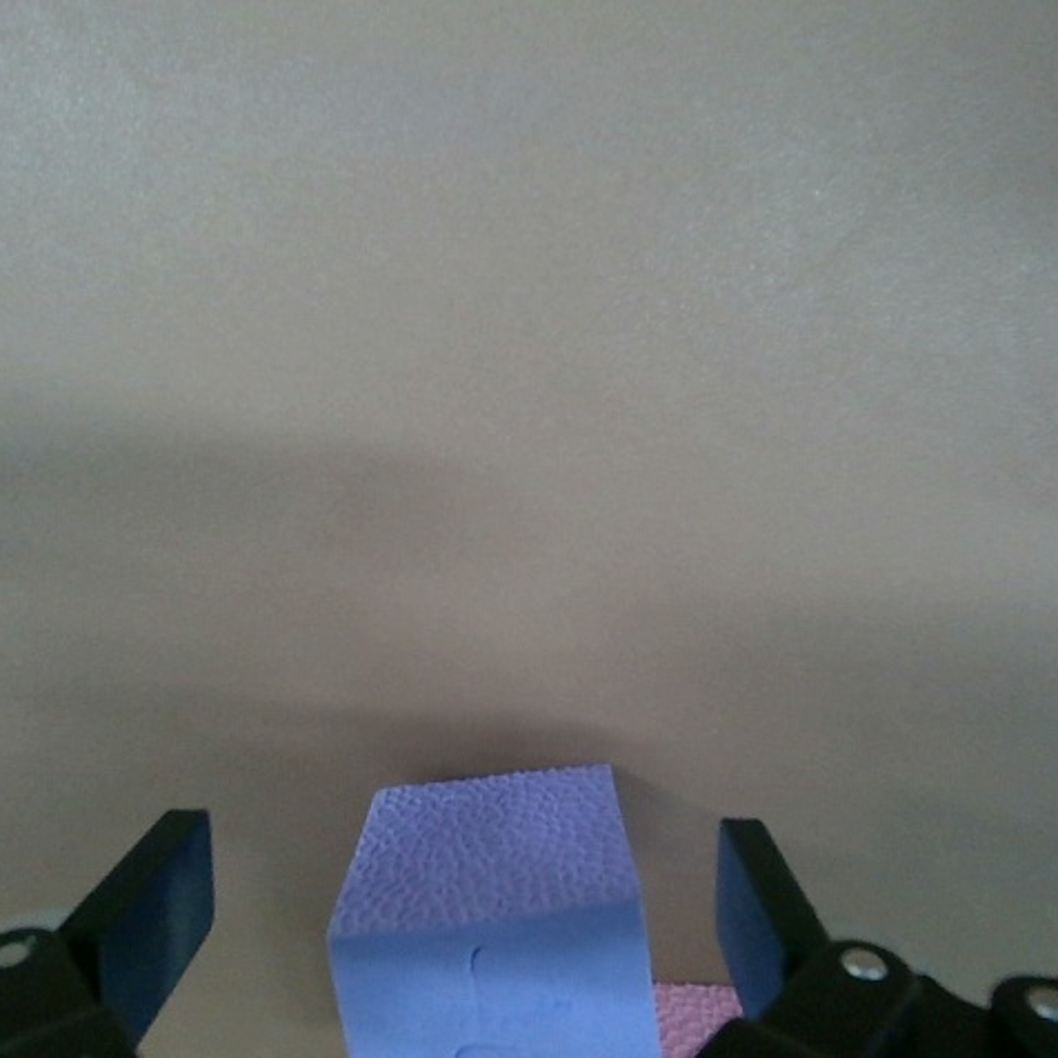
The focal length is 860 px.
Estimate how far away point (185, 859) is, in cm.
13.9
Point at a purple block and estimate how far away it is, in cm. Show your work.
Position in the image: (494, 899)
Opposite edges: (327, 943), (643, 908)
Apparent size = sqrt((643 - 327)**2 + (943 - 908)**2) = 318 px
Real size ~ 5.5 cm
Depth = focal length * real size / apparent size = 860 * 5.5 / 318 = 14.9 cm
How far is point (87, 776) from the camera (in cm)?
21.0
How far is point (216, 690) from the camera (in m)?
0.206
